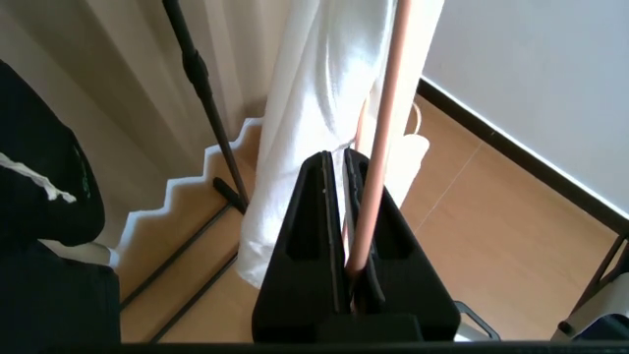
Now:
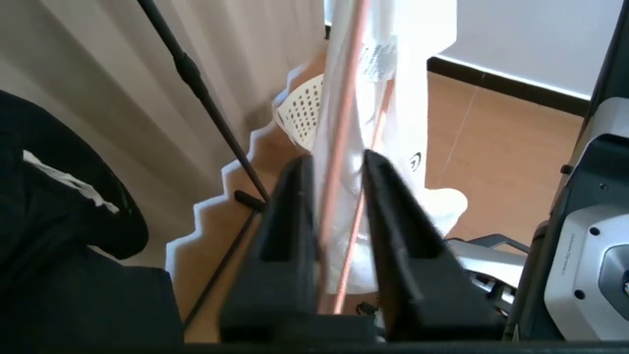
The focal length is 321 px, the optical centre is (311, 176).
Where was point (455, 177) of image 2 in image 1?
[436, 227]
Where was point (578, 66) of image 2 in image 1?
[584, 155]
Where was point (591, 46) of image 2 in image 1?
[602, 141]
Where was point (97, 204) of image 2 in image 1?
[51, 197]
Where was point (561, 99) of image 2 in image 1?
[558, 180]
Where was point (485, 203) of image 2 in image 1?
[456, 260]
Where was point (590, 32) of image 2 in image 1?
[606, 129]
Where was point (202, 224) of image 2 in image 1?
[172, 202]
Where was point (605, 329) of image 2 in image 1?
out of view
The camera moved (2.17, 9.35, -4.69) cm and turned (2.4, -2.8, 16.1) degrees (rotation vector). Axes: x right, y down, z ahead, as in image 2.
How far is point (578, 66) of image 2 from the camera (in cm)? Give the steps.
Match in image 1: (584, 155)
Lens distortion: small
Without the rotation = (584, 155) rotated by (-2.4, 2.8, -16.1) degrees = (594, 88)
Disparity in y = 88 - 66 = 22 px
Pixels from centre = 88 - 176 = -88 px
Depth = (focal length * move down - pixels from centre * move ahead) / disparity = (321 * 9.35 - (-88) * (-4.69)) / 22 = (3001.35 - 412.72) / 22 = 2588.63 / 22 = 117.7 cm
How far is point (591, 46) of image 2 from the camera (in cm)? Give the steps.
Match in image 1: (602, 141)
Lens distortion: small
Without the rotation = (602, 141) rotated by (-2.4, 2.8, -16.1) degrees = (608, 69)
Disparity in y = 69 - 46 = 23 px
Pixels from centre = 69 - 176 = -107 px
Depth = (focal length * move down - pixels from centre * move ahead) / disparity = (321 * 9.35 - (-107) * (-4.69)) / 23 = (3001.35 - 501.83) / 23 = 2499.52 / 23 = 108.7 cm
